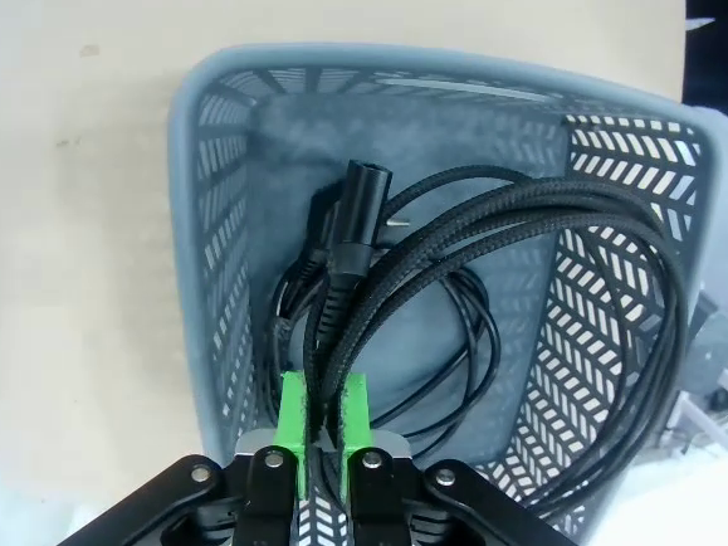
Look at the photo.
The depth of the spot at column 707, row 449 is one hundred sixty-one centimetres.
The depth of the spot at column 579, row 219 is thirteen centimetres.
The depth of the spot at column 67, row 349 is twenty-eight centimetres.
